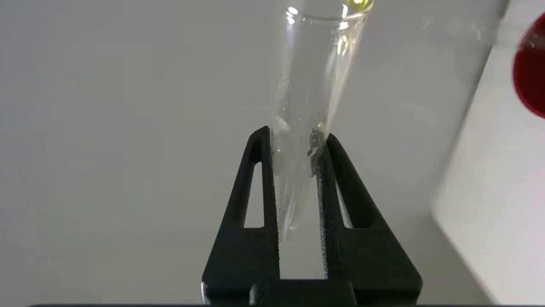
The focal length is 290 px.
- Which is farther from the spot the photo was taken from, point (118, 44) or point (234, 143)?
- Point (234, 143)
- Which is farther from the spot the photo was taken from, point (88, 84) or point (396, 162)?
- Point (396, 162)
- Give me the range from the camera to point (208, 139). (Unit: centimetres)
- 43.0 centimeters
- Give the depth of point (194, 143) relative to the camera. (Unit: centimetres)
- 43.3 centimeters
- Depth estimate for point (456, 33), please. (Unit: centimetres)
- 37.3 centimeters
